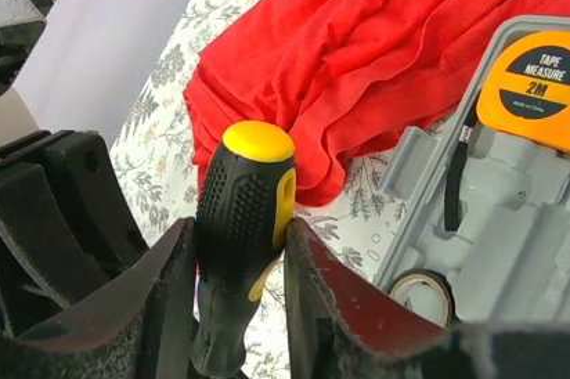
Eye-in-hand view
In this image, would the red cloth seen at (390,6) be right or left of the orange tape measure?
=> left
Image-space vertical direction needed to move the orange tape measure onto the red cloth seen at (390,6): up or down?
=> up
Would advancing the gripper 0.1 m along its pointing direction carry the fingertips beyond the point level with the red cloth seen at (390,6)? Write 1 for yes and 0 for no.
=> 0
